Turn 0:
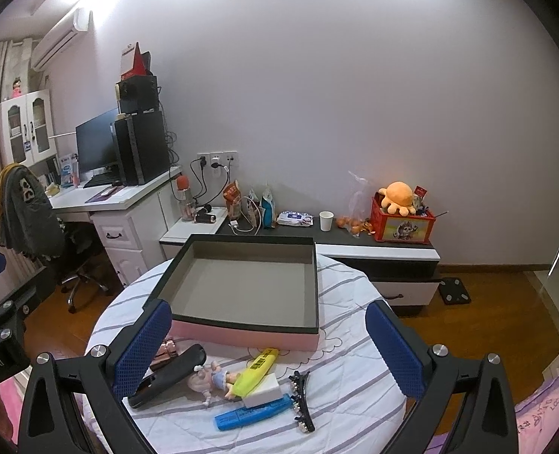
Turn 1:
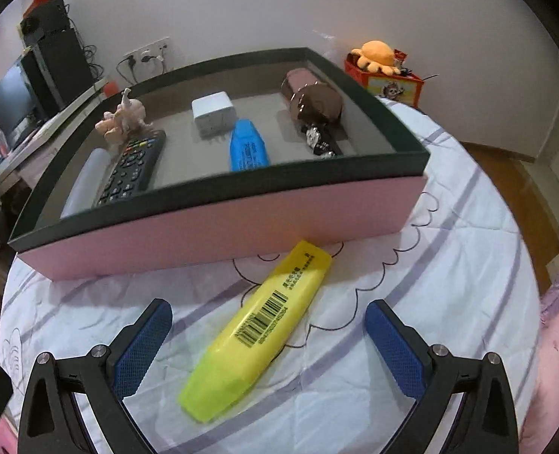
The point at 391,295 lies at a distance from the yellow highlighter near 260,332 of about 7 centimetres.
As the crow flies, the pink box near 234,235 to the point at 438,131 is 24 centimetres.
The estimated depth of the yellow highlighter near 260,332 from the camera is 9 centimetres.
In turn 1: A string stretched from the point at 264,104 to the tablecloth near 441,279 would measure 23 centimetres.
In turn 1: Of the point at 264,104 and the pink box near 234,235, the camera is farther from the point at 264,104.
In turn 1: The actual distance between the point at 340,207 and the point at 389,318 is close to 5 centimetres.
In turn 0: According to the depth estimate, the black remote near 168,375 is 23 centimetres from the camera.
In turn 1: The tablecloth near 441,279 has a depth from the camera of 11 centimetres.
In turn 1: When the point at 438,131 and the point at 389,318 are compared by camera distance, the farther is the point at 438,131.
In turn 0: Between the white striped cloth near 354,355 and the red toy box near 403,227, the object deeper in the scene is the red toy box.
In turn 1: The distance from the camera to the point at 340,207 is 11 centimetres.
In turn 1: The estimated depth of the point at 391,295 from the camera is 11 centimetres.
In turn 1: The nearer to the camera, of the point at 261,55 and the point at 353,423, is the point at 353,423.
